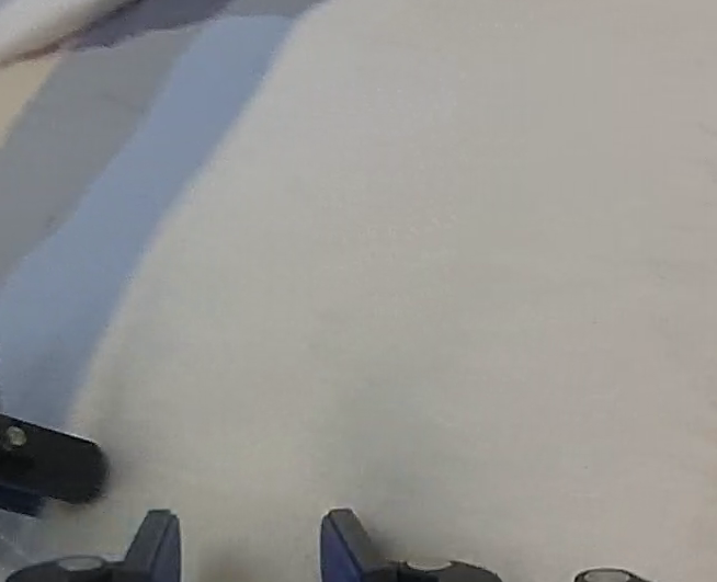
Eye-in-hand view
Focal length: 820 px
Tell me how far into the scene the cream sweater near <617, 229> sits, measured from the camera.
Answer: 19.4 cm
Find the distance between the spot at pixel <239, 550> and the cream sweater near <617, 229>.
Answer: 12.0 cm
depth from camera for the spot at pixel <588, 115>
Answer: 22.1 cm
